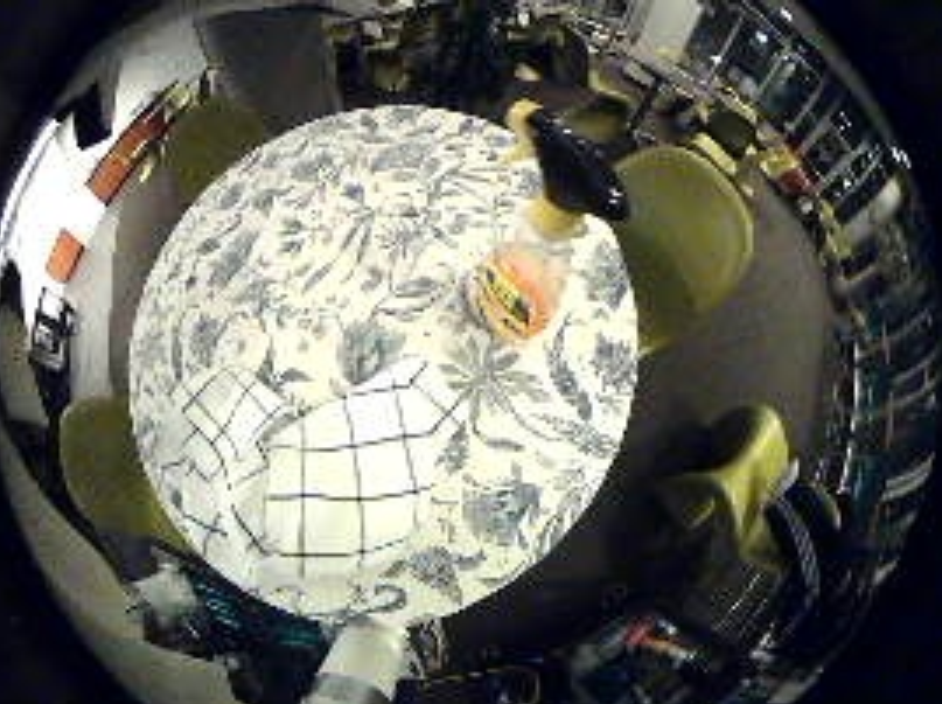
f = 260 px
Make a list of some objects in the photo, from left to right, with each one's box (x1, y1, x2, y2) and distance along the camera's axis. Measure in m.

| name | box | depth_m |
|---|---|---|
| white checkered cloth | [172, 357, 459, 581] | 0.222 |
| spray bottle | [469, 98, 627, 343] | 0.228 |

